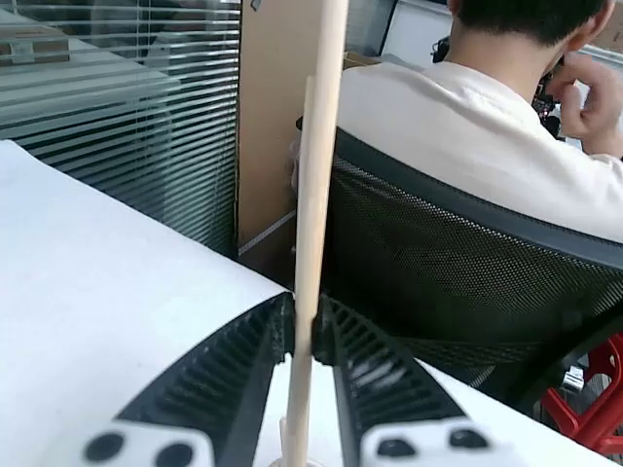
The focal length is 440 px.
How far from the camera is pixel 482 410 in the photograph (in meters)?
0.422

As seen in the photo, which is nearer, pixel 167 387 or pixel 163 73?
pixel 167 387

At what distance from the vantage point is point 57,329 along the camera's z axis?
40.1 centimetres

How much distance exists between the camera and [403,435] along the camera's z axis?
7.7 centimetres

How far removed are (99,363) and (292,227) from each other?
1.182 metres

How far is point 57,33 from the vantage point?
0.780 meters

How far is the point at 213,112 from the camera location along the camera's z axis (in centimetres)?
117.2

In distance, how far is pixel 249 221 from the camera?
133.4 cm

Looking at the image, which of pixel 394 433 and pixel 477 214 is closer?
pixel 394 433

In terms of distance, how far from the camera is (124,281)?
0.467 meters

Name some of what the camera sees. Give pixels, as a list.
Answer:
- chopstick [323,145]
- mesh office chair [467,263]

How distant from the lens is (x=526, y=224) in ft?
1.631

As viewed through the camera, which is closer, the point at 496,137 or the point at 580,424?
the point at 496,137

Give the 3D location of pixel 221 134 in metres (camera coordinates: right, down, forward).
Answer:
(-0.279, -0.277, 1.229)

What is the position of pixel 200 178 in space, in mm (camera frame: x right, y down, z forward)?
(-338, -154, 1224)

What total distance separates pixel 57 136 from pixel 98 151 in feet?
0.326

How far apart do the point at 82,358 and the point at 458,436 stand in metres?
0.388

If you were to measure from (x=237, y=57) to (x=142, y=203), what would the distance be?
0.453 m
